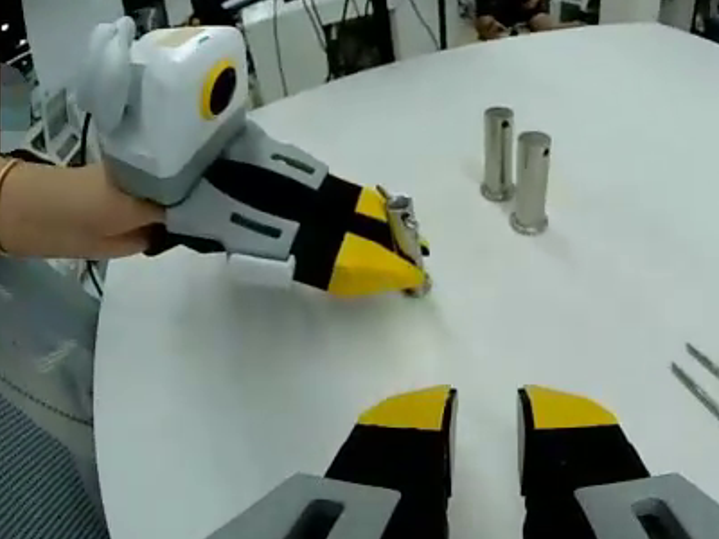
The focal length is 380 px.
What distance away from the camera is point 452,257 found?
0.227 meters

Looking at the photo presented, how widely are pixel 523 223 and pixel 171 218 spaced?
7.90 inches

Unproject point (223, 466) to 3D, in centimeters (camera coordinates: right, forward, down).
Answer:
(-7.6, 16.9, 10.0)

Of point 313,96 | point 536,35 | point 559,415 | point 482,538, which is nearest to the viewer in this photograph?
point 559,415

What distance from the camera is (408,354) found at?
19.0 centimetres

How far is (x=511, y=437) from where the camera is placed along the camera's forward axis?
14.6 centimetres

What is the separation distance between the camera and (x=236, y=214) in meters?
0.173

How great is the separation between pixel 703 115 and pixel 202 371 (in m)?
0.532

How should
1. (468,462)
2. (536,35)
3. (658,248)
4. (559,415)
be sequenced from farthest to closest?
(536,35)
(658,248)
(468,462)
(559,415)

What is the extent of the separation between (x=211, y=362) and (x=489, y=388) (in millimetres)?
159

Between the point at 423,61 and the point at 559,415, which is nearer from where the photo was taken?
the point at 559,415

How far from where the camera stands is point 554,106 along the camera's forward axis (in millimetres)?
336

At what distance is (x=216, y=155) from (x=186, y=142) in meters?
0.038

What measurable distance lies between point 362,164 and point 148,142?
217 mm

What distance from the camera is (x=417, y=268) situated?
0.632 ft

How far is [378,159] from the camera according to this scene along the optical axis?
1.070ft

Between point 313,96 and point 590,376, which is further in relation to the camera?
point 313,96

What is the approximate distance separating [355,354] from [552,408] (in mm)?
124

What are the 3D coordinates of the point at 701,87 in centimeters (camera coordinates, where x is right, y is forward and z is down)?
(45.8, 32.0, -24.8)

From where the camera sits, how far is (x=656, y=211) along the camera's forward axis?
0.205 m

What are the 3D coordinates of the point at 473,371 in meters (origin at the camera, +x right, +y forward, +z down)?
(0.052, 0.173, 0.050)

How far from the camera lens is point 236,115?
18.3 cm

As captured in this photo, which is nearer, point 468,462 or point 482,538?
point 482,538
